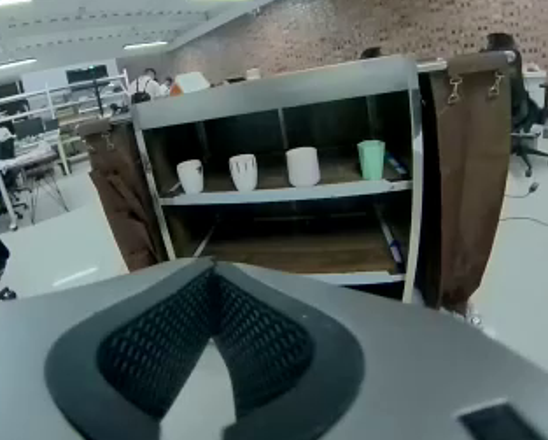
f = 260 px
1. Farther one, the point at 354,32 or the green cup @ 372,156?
The point at 354,32, by depth.
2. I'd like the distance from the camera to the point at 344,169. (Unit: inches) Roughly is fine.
Looks like 32 in.
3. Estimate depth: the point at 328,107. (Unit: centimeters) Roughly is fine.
About 98 cm.
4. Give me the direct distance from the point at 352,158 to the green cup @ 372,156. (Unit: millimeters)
It's about 215 mm.
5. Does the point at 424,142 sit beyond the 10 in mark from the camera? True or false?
true
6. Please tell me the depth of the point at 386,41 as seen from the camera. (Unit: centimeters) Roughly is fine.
Approximately 306 cm.
